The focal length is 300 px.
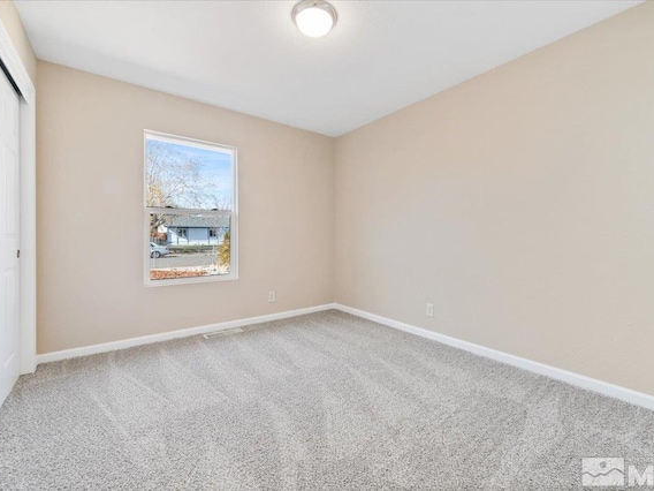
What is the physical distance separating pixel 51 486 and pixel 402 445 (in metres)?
1.60

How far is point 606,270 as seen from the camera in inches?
79.1

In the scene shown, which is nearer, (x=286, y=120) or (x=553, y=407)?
(x=553, y=407)

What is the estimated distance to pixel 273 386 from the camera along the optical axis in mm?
2186

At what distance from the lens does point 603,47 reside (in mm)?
1991

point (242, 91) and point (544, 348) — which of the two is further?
point (242, 91)

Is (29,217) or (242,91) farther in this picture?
(242,91)

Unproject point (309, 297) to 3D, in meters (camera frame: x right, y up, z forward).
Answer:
(-0.24, -0.73, 4.20)

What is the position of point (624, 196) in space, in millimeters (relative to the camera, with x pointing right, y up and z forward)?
(1946, 320, 1929)

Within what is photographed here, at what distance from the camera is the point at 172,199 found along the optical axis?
10.5 feet

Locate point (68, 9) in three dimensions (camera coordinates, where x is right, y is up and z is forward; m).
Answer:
(-1.68, 1.53, 2.00)

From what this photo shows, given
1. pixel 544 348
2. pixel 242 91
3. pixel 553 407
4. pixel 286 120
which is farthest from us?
pixel 286 120

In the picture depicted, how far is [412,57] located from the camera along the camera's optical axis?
2431 mm

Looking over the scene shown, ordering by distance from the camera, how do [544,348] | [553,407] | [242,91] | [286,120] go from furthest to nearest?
[286,120], [242,91], [544,348], [553,407]

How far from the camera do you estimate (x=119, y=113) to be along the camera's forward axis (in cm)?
285

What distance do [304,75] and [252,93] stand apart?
2.16 feet

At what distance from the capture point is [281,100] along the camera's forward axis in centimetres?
326

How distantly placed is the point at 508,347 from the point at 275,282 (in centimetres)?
262

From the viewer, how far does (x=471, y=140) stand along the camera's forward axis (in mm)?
2749

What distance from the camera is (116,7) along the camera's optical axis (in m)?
1.97

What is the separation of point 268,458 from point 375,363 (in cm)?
129

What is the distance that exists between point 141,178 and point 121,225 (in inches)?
19.3

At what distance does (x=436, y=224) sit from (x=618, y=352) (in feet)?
5.43
